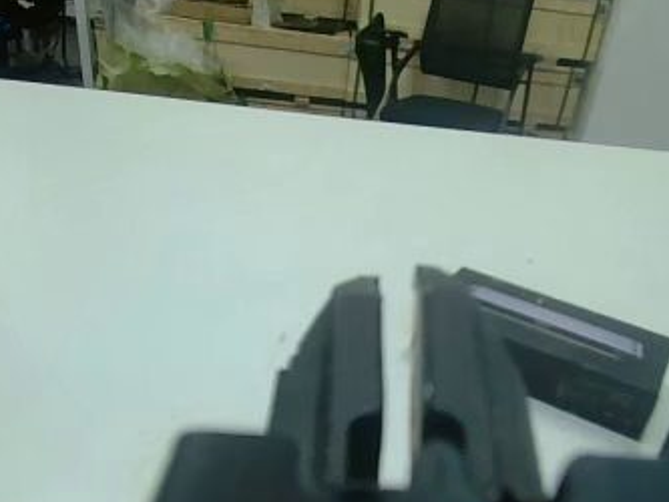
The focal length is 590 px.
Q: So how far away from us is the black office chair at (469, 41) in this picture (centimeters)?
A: Approx. 262.8 centimeters
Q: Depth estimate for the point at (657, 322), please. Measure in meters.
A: Approx. 0.332 meters
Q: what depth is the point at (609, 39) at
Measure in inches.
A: Approx. 106.1 inches
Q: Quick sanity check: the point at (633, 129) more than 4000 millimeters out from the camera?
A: No
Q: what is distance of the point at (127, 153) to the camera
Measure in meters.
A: Approx. 0.531 meters
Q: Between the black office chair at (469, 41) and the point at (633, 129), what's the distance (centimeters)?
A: Approx. 88.9 centimeters
